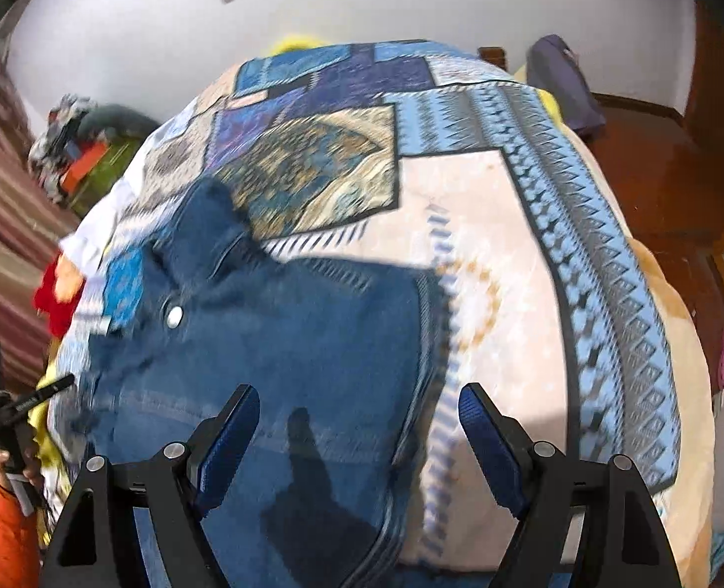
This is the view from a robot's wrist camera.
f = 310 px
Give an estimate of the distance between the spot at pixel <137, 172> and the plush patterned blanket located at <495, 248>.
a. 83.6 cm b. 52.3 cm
a. 83.6 cm

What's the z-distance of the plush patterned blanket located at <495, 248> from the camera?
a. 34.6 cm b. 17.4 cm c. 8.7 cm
b. 17.4 cm

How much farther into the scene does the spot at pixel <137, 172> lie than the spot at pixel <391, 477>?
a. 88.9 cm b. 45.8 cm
b. 45.8 cm

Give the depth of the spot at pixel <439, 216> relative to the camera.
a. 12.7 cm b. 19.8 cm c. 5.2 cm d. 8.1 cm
b. 19.8 cm

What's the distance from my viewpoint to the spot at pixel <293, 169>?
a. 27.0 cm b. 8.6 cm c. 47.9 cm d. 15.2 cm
a. 27.0 cm

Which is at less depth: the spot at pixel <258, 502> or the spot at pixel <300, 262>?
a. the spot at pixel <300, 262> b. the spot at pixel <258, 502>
b. the spot at pixel <258, 502>

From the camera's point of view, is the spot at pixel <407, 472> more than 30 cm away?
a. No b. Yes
a. No

